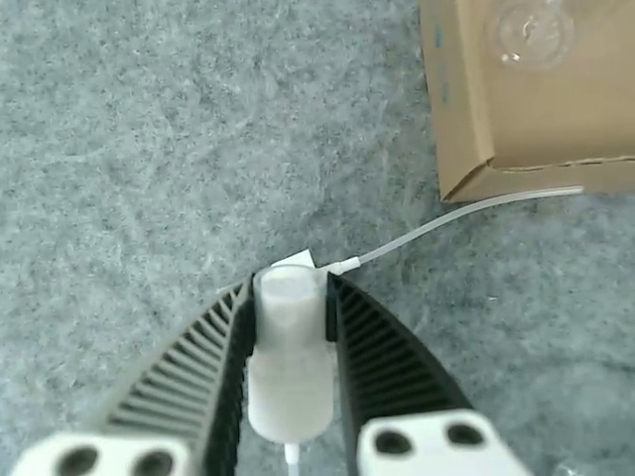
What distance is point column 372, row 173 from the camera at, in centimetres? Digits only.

19

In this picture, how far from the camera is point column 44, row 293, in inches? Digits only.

8

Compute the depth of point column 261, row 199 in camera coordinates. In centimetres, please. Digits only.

19

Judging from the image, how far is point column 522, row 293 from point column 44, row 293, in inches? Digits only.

8

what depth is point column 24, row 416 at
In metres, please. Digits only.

0.18

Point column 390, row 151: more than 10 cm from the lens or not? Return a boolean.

true

